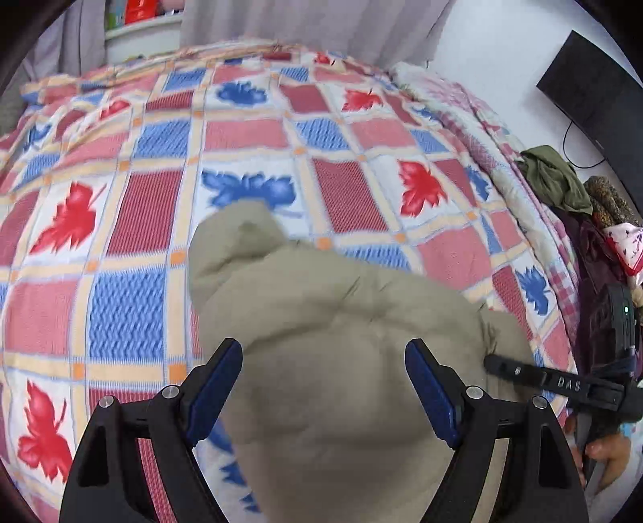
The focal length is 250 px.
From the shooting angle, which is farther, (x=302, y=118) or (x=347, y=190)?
(x=302, y=118)

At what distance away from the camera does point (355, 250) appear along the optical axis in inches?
12.21

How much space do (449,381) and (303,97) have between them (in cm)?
59.0

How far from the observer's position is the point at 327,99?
0.480 meters

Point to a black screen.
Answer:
[595, 93]

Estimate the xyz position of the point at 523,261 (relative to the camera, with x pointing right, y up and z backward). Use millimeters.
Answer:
(455, 31, -430)

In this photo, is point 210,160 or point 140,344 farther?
point 210,160

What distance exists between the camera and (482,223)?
392mm

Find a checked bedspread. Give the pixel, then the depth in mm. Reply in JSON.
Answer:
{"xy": [241, 133], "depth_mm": 363}

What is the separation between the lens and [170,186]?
0.290 metres

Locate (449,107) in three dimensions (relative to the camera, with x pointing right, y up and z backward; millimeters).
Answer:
(425, 564, -618)

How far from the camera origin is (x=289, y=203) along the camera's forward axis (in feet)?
1.062

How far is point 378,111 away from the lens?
1.587ft

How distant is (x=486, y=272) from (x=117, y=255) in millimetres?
520

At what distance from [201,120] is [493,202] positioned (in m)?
0.666

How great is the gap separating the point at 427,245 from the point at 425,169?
0.597ft

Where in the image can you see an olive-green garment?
[557,177]

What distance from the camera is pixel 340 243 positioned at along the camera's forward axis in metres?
0.312

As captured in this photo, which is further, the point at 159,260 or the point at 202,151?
the point at 202,151

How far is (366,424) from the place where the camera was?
0.124 metres
